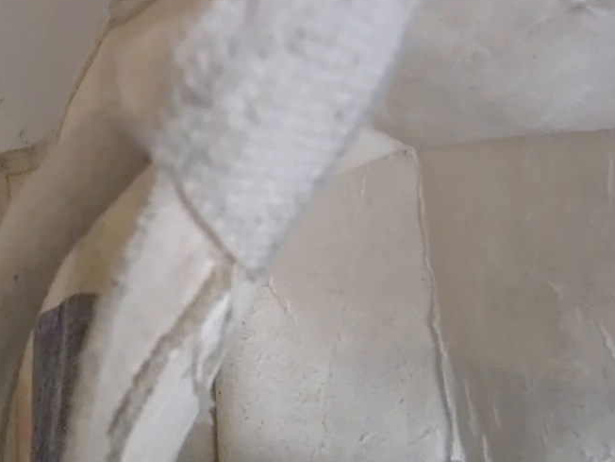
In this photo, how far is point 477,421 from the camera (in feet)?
1.057

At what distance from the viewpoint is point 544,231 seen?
269mm

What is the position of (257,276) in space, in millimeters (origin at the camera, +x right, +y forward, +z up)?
(-6, 82, -5)

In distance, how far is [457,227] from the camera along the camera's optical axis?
301 millimetres

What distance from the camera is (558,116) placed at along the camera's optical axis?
0.233 metres

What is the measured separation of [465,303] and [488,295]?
0.040ft

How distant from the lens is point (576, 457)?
29.3 centimetres

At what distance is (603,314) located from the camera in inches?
10.44

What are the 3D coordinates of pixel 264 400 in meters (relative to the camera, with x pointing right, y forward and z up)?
(-0.022, 0.344, -0.084)

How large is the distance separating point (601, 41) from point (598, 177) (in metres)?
0.074

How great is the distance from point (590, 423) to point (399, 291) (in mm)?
88

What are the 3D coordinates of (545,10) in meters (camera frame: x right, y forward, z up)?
(0.045, 0.168, 0.041)

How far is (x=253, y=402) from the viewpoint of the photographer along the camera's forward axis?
34.3 cm

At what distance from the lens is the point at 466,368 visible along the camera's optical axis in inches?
12.56

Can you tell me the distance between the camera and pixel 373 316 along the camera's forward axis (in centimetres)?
33.9
